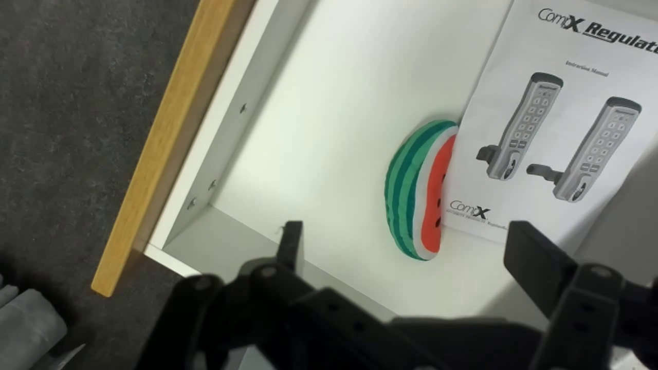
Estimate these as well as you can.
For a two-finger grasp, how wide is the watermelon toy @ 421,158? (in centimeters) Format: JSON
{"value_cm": 4.7}

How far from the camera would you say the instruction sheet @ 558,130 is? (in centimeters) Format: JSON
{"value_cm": 31.8}

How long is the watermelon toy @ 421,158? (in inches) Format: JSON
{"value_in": 4.8}

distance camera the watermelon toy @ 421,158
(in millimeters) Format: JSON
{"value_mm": 301}

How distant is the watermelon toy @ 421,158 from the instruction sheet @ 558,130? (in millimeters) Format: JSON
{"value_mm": 123}

